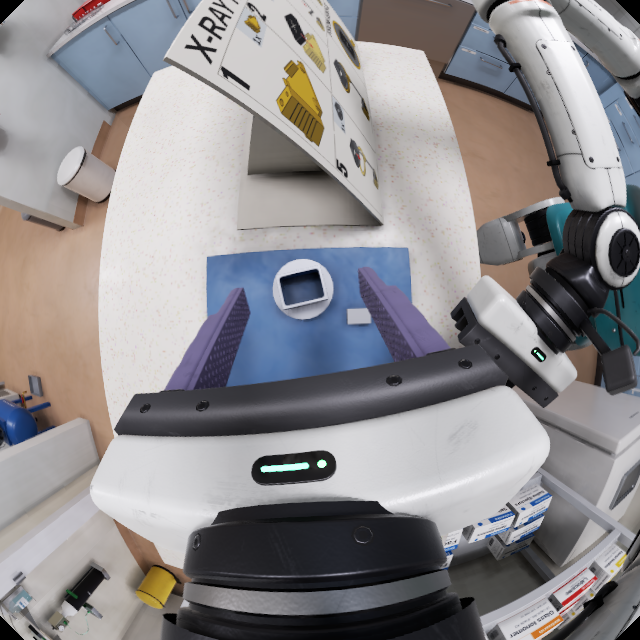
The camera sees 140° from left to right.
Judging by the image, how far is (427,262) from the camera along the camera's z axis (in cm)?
32.4

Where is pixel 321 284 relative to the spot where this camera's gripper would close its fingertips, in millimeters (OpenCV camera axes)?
(16, -19, 99)

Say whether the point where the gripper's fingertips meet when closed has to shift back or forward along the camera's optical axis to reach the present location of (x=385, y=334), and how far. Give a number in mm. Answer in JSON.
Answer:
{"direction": "back", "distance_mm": 64}

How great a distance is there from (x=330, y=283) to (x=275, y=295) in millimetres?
66

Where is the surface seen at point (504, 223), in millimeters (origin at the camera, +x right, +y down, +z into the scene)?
(480, -251, 534)

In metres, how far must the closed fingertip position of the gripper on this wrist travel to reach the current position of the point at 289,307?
0.082

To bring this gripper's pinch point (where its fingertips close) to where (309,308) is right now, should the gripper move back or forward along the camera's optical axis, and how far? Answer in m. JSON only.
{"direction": "forward", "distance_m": 0.099}

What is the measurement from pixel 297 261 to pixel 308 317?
0.222 ft

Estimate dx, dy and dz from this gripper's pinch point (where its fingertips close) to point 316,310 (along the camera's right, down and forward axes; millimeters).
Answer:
(10, 12, 99)

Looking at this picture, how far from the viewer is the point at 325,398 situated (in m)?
0.071

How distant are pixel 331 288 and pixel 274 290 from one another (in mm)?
67

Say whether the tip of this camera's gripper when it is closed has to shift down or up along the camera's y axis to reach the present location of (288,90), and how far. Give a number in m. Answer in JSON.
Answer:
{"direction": "up", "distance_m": 0.140}

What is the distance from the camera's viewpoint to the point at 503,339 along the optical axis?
0.158m

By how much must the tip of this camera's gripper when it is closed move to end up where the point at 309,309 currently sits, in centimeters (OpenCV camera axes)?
(0.2, 1.1, 9.9)

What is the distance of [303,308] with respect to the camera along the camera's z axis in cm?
30.5

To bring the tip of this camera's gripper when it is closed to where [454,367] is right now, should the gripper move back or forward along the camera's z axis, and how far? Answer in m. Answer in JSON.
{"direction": "back", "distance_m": 0.134}

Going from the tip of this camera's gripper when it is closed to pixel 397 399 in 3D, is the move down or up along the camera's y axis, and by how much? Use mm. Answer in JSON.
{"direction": "down", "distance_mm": 44}

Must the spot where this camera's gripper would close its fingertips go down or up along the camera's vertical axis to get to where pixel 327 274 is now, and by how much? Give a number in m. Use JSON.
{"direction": "up", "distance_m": 0.030}

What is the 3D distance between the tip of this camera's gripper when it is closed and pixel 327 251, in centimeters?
12.3

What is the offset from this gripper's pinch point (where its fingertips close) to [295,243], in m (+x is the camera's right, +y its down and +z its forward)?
(-0.017, -0.074, 0.117)
